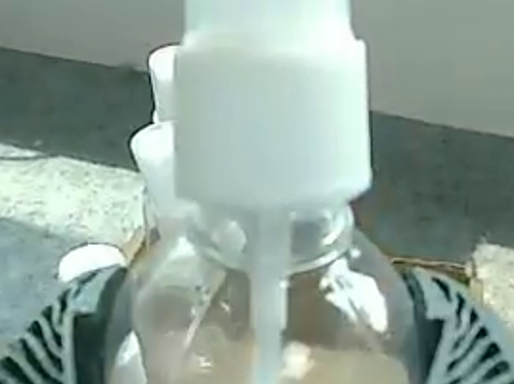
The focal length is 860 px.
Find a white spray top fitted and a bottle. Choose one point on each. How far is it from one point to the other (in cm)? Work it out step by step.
White spray top fitted: at (268, 69), depth ≈ 9.7 cm
Bottle: at (268, 256), depth ≈ 10.1 cm
Difference across the image ≈ 2.2 cm
Depth difference = 10.1 - 9.7 = 0.4 cm
Total distance = sqrt(difference across the image^2 + depth difference^2) = sqrt(2.2^2 + 0.4^2) = 2.2 cm
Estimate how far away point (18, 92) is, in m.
0.55
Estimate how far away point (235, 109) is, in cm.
9.8
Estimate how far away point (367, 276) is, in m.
0.11
